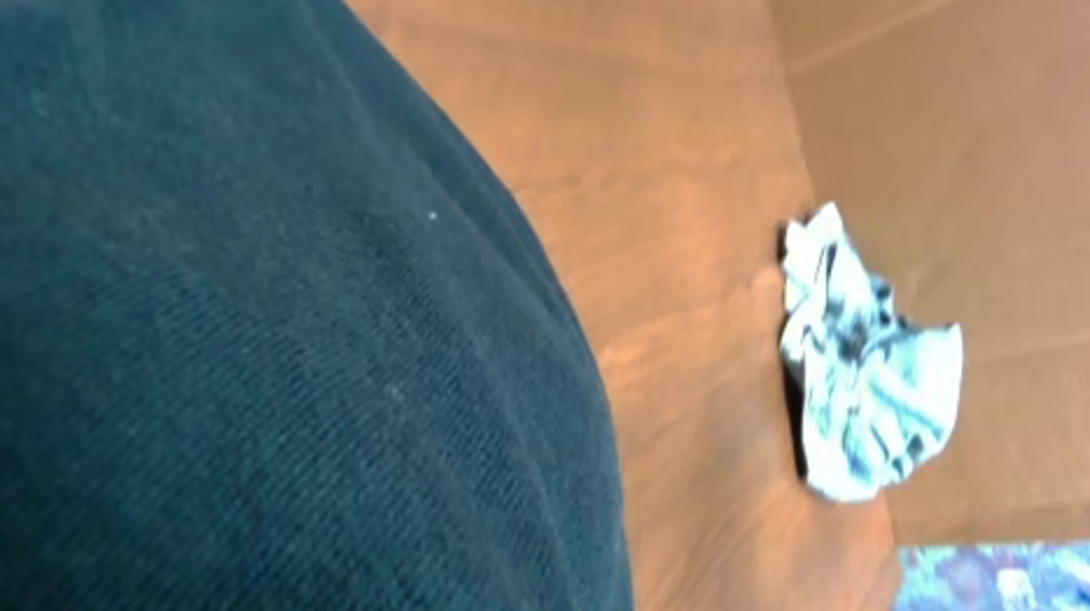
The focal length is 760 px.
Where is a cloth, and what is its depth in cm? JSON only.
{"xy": [876, 367], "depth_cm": 74.4}
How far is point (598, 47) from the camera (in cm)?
57.3
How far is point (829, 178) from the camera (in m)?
0.89
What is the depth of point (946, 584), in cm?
92.7
